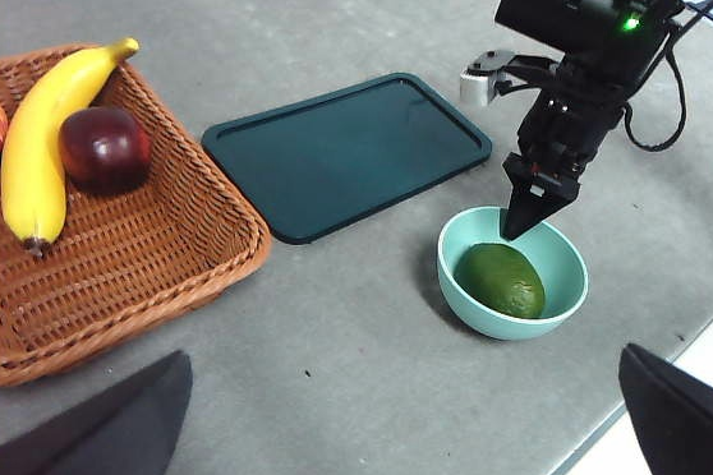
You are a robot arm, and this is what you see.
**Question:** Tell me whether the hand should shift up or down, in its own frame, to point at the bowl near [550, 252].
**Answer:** down

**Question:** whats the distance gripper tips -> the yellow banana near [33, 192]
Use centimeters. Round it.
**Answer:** approx. 40 cm

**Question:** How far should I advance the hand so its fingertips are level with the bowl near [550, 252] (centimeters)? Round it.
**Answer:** approx. 34 cm

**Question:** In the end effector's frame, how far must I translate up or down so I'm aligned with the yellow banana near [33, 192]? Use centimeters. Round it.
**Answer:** down: 5 cm

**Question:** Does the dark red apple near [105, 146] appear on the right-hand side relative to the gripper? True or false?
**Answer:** false

